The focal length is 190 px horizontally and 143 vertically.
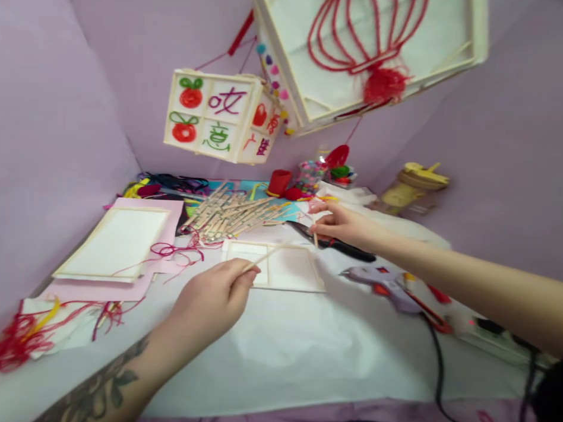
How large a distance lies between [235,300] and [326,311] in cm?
20.6

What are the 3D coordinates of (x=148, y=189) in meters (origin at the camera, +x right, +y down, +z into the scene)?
(-0.363, -0.081, 0.448)

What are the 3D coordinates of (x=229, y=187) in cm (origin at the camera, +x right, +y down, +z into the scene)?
(-16.3, -9.9, 56.3)

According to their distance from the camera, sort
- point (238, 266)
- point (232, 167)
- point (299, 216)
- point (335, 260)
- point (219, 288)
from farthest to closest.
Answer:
point (232, 167)
point (299, 216)
point (335, 260)
point (238, 266)
point (219, 288)

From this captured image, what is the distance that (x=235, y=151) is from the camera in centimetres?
29.7

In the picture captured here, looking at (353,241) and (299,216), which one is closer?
(353,241)

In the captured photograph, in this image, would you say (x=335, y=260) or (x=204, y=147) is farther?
(x=335, y=260)

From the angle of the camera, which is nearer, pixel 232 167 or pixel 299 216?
pixel 299 216

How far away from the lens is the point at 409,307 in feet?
1.21

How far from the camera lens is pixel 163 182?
1.651 feet

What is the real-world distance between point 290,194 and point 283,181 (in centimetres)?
5.6

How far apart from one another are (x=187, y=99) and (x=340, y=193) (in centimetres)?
49.3

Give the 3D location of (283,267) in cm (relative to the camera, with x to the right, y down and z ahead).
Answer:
(0.1, 14.9, 37.5)

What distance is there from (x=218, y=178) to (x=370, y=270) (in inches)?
19.87

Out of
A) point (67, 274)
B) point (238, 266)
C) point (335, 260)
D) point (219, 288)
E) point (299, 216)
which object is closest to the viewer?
point (219, 288)

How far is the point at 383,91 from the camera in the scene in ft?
0.79

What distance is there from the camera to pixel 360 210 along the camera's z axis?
576 millimetres

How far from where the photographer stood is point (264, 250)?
1.305ft

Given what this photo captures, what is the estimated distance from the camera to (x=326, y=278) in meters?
0.38

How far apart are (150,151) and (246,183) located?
344 mm

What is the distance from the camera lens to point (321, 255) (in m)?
0.42

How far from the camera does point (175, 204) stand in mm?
425

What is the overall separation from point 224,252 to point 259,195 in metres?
0.27
